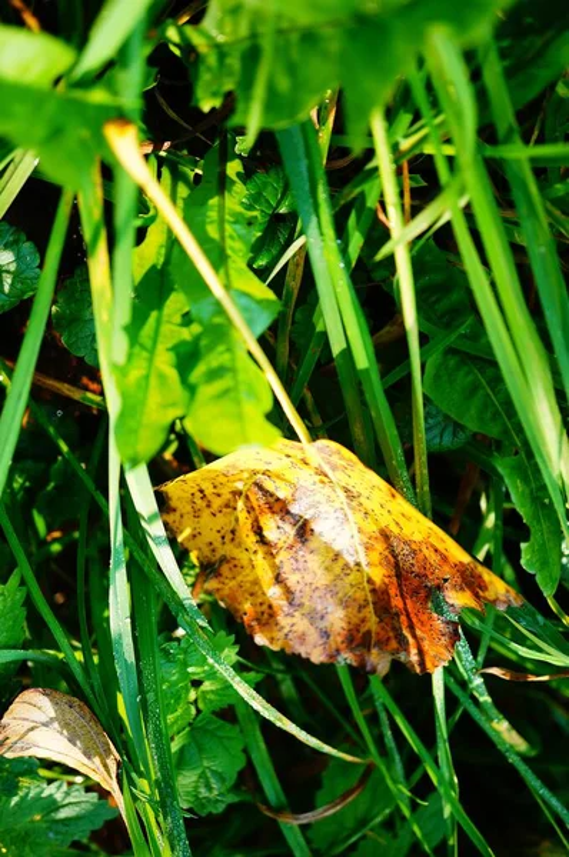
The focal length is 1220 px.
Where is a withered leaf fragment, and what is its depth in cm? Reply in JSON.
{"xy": [328, 557], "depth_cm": 23.4}
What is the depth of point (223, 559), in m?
0.237
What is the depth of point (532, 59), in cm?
20.9
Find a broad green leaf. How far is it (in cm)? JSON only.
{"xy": [156, 342], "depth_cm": 21.6}
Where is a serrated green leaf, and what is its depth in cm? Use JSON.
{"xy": [219, 343], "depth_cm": 20.5}
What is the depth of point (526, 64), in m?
0.210
